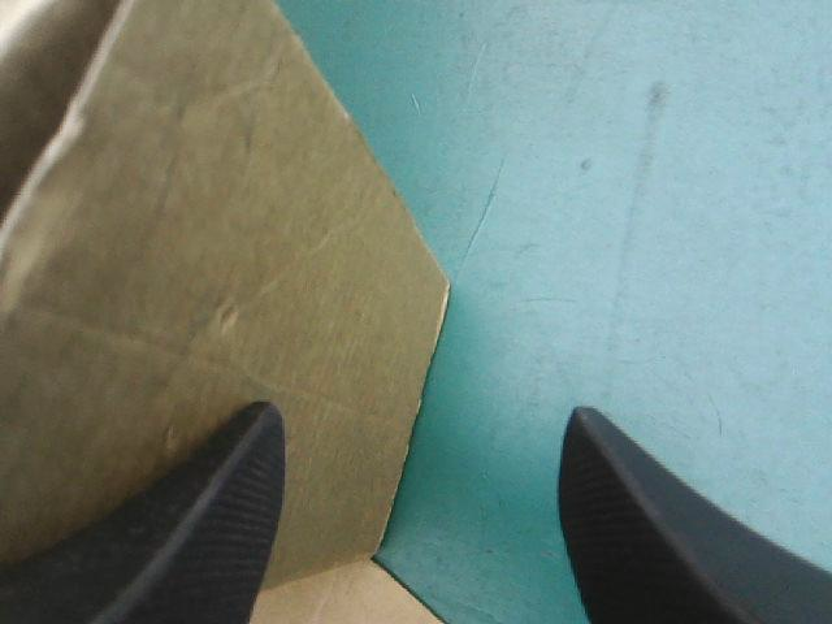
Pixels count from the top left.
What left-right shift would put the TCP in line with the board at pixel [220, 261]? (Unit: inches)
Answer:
Left 1.2 inches.
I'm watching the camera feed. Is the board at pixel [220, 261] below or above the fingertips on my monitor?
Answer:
Above.
